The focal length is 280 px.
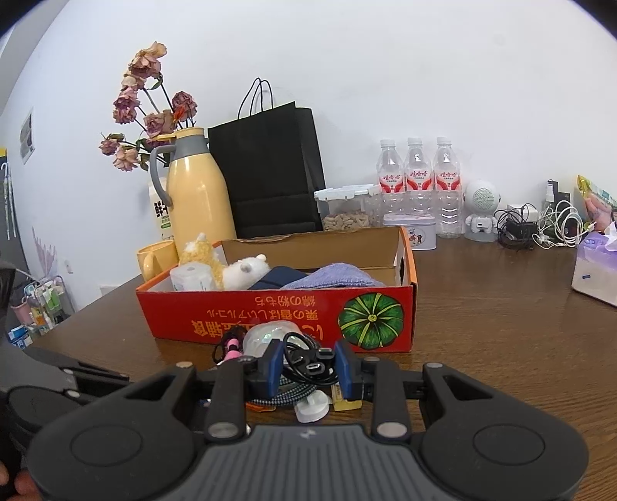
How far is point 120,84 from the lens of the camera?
2.437 ft

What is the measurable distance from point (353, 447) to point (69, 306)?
7.271 feet

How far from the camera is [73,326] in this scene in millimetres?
422

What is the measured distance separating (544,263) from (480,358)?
324mm

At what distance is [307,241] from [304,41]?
1.785 feet

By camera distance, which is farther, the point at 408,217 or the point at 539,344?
the point at 408,217

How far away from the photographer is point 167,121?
21.19 inches

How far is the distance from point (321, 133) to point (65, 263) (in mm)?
1745

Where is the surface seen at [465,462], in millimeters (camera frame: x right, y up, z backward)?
(30, -36, -41)

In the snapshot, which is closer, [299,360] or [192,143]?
[299,360]

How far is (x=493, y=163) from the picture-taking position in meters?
0.526

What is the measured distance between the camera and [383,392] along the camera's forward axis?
7.4cm

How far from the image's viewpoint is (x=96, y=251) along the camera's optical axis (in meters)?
1.129

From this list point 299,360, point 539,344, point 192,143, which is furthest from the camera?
point 192,143

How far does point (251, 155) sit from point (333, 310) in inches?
19.33

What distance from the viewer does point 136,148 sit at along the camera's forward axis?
0.596m

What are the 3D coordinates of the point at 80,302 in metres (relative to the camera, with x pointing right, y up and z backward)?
(-1.481, -0.154, -1.415)

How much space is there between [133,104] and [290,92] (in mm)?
396

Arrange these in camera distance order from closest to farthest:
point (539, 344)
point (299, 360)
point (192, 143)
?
point (299, 360), point (539, 344), point (192, 143)

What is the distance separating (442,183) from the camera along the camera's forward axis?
0.541 metres

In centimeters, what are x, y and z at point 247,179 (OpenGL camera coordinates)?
(-14.4, 23.0, -63.0)

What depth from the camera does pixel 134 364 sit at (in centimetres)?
29.1

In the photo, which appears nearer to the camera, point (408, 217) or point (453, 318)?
point (453, 318)
